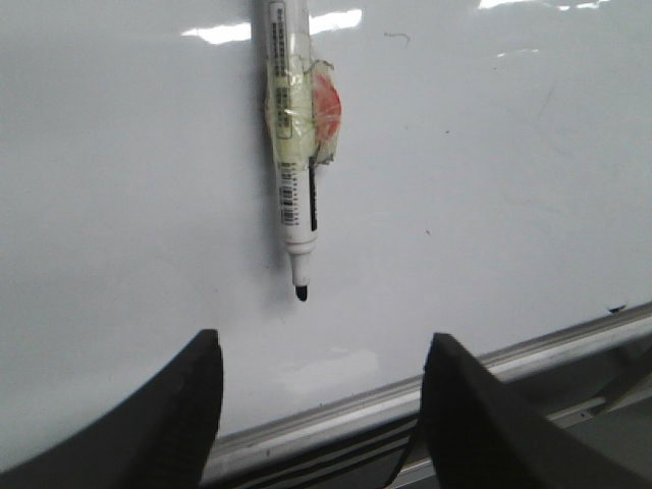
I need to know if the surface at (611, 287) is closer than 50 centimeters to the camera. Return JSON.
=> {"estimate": true}
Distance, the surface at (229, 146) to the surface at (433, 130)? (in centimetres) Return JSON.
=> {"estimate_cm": 8.6}
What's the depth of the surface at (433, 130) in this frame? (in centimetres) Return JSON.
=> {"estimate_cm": 21.5}
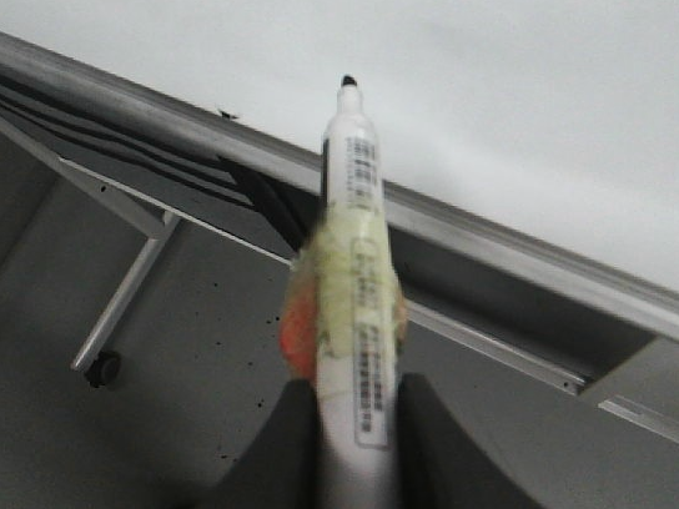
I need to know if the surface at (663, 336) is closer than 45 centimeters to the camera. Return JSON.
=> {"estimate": true}
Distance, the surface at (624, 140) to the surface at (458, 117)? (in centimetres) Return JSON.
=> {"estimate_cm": 5.8}
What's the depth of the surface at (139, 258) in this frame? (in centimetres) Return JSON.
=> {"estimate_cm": 115.2}
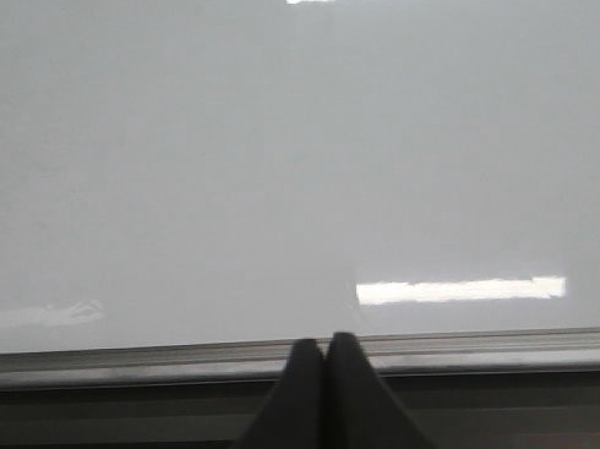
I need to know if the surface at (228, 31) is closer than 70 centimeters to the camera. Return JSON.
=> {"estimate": true}
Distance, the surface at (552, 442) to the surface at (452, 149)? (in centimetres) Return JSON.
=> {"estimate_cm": 19.0}
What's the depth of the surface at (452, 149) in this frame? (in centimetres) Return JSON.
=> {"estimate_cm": 32.7}
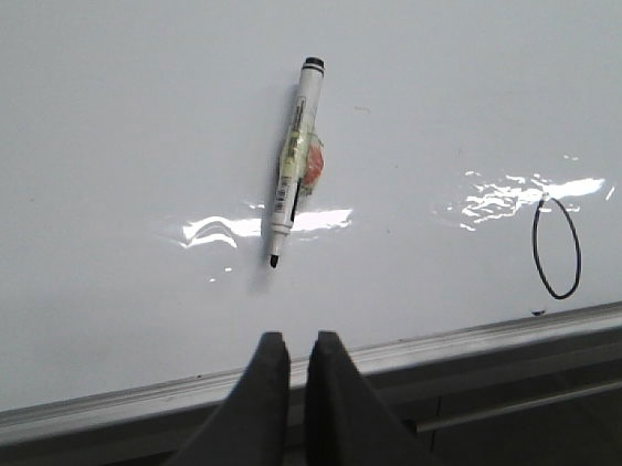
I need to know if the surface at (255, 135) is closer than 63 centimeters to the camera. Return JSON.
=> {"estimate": true}
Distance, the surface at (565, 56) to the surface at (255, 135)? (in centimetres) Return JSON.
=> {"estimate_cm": 24.8}
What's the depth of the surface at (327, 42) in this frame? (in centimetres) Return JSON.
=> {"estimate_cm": 38.1}
